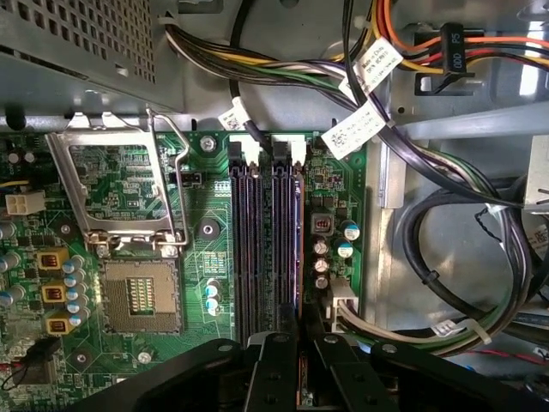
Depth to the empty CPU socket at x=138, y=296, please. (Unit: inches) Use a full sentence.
The distance from the camera to the empty CPU socket at x=138, y=296 is 7.1 in.
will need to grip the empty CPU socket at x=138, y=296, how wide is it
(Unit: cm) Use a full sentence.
Side to side, the width of the empty CPU socket at x=138, y=296 is about 4.1 cm.
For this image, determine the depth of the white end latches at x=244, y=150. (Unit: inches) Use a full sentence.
The depth of the white end latches at x=244, y=150 is 5.9 in.
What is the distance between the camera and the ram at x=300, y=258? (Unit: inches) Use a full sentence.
The z-distance from the camera to the ram at x=300, y=258 is 6.4 in.
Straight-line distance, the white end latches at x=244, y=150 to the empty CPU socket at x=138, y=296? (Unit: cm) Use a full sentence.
The empty CPU socket at x=138, y=296 lies at a distance from the white end latches at x=244, y=150 of about 9.9 cm.
